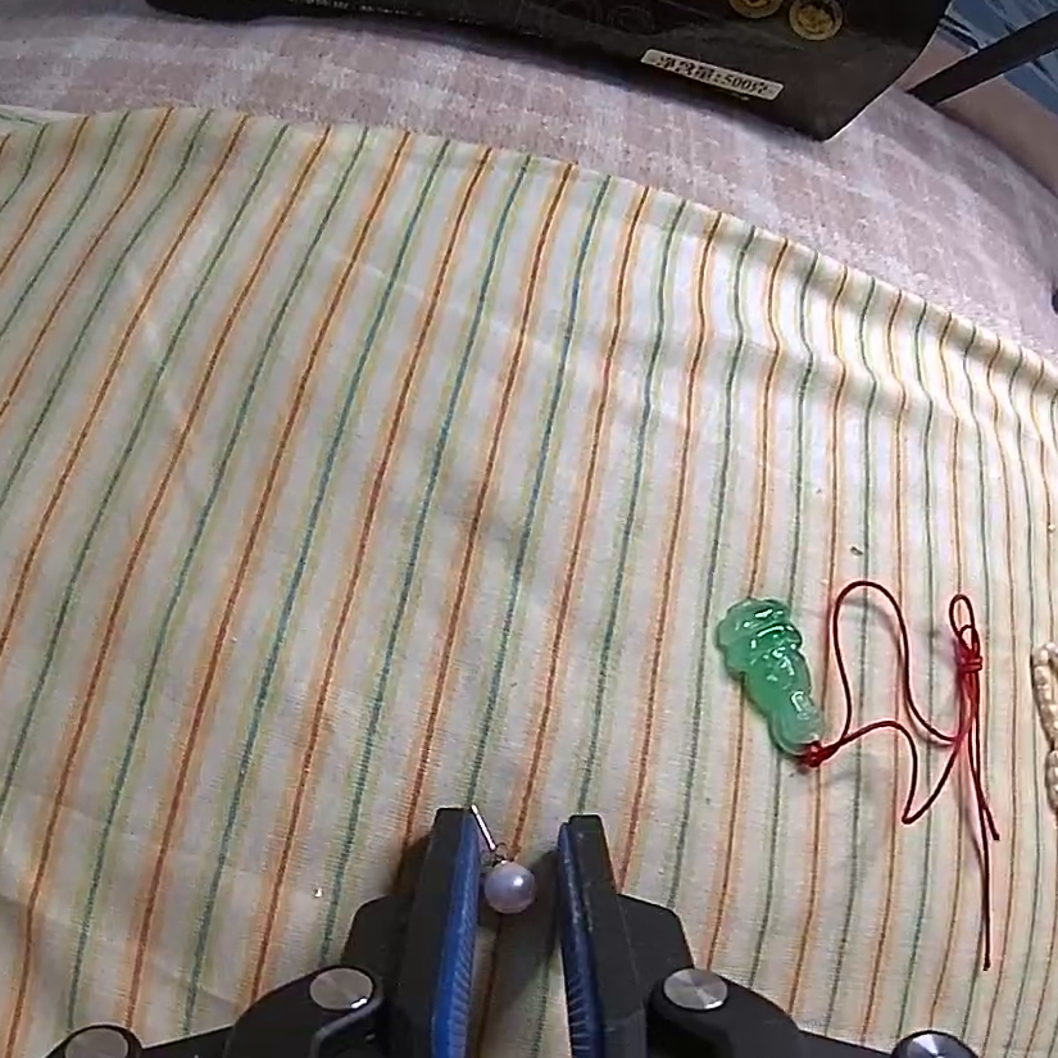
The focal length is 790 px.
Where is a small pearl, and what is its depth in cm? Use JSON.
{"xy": [509, 882], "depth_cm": 11.9}
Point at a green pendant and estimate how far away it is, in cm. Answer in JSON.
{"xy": [759, 640], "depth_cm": 14.6}
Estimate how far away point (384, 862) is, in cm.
11.8
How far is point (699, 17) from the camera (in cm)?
17.3
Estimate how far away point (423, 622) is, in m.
0.130
